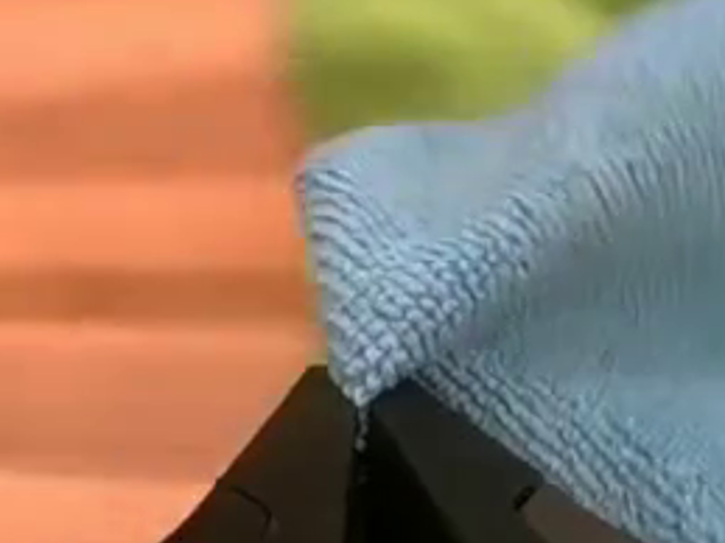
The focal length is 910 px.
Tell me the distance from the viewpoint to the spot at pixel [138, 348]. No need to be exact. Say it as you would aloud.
twenty-seven centimetres
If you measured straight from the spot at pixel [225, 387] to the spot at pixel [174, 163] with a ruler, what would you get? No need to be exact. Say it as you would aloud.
seven centimetres
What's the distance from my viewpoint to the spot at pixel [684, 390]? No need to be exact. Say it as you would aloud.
fifteen centimetres
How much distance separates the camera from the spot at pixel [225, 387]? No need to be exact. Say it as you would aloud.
twenty-six centimetres
